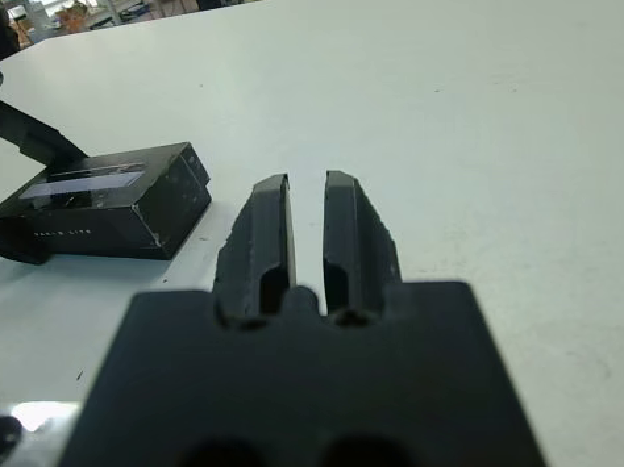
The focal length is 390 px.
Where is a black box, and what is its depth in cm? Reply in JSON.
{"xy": [132, 204], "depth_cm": 17.2}
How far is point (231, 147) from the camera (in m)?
0.274
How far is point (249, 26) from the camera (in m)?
0.552
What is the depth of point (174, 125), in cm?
32.8
